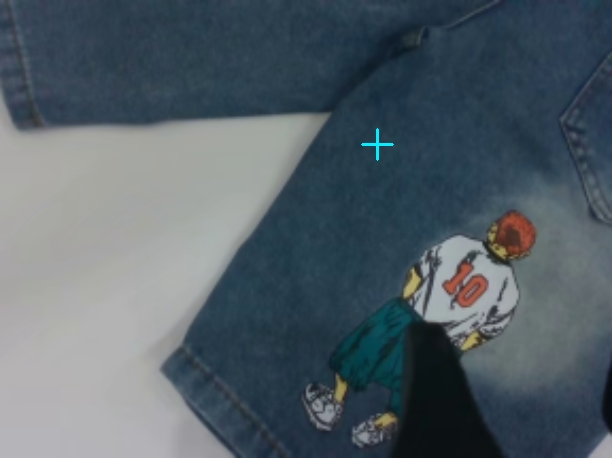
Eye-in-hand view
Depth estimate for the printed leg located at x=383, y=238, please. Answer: I'd say 33.7 centimetres.
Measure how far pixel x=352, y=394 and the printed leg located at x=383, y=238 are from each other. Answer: Roughly 9.0 centimetres in a straight line.
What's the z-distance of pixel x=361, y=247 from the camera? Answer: Pixel x=361, y=247 sits about 33.5 centimetres away.
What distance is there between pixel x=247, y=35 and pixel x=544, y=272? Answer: Somewhere around 22.7 centimetres.
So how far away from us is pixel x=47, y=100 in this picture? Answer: 34.4 centimetres.
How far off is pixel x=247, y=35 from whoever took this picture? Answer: Close to 35.6 centimetres.
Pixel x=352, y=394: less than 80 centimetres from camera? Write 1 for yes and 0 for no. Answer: 1
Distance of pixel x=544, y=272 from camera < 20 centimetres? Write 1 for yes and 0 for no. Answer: 0
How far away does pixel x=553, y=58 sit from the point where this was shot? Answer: I'd say 35.6 centimetres.
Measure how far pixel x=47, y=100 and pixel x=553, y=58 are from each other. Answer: My estimate is 30.1 centimetres.
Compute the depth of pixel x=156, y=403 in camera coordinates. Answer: Maybe 32.6 centimetres.
